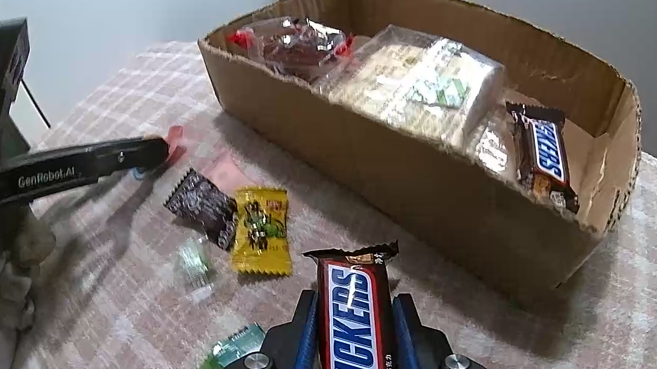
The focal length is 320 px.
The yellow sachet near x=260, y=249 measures 2.5 cm across.
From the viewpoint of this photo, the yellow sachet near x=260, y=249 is 14.6 cm away.
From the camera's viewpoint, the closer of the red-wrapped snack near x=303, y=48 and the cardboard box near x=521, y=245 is the cardboard box.
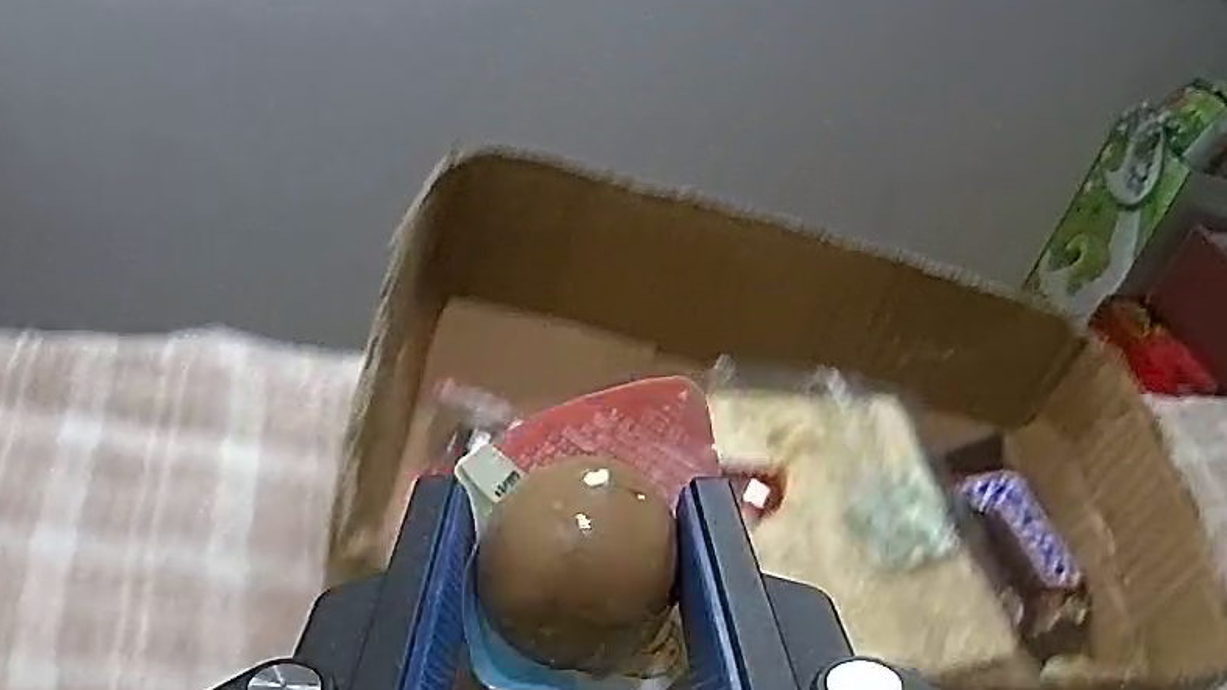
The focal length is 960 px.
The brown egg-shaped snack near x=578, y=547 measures 2.4 cm across.
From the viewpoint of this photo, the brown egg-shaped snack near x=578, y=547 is 10.9 cm away.
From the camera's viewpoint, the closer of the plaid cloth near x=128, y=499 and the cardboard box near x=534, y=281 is the plaid cloth.
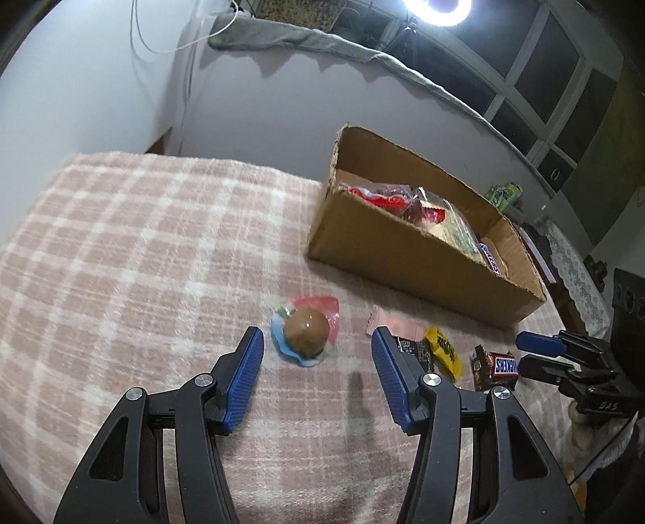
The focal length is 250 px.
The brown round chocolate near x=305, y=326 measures 2.6 cm across.
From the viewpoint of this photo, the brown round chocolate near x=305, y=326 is 13.3 cm away.
